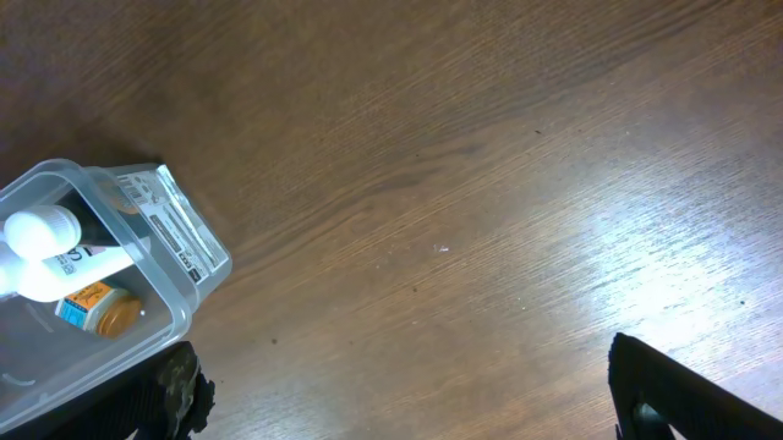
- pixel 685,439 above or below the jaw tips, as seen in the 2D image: Below
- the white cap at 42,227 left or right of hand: Left
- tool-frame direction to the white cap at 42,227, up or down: Down
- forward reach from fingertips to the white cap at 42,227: 0.127 meters
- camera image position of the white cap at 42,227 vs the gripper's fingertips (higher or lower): Higher
